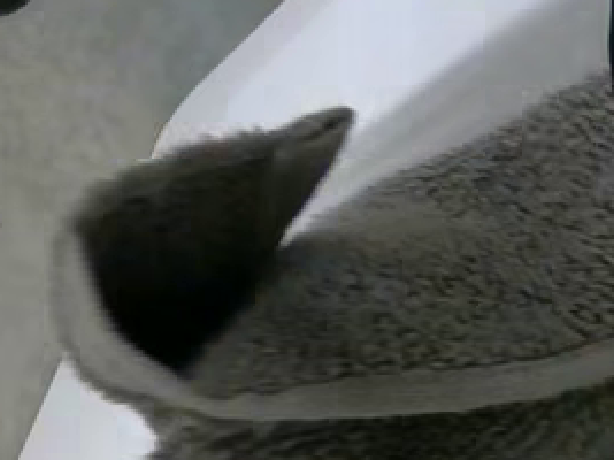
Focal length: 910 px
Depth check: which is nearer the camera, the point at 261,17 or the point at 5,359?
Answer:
the point at 5,359
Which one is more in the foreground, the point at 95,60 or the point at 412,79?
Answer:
the point at 412,79
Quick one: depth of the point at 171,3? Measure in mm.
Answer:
1063 millimetres
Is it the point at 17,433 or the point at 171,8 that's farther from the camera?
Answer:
the point at 171,8
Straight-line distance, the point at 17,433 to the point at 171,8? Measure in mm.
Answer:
553 millimetres
